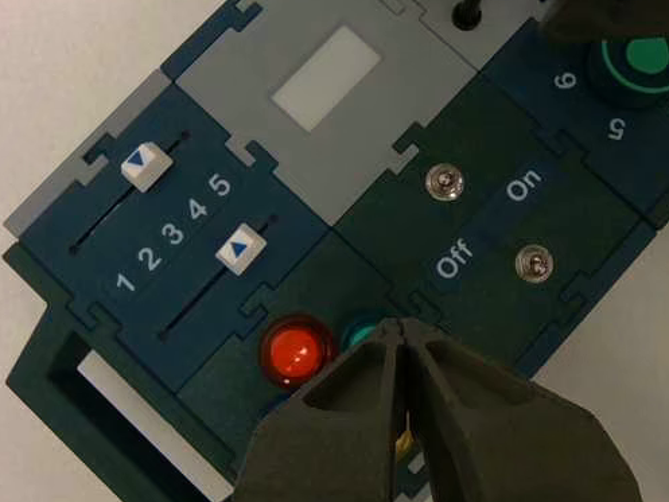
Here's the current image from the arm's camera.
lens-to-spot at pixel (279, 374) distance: 10 in
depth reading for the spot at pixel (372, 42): 10 in
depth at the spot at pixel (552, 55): 10 in
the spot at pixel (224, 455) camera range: 10 in
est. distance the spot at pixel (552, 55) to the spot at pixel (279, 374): 7 in
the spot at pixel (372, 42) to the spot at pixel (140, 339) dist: 7 in
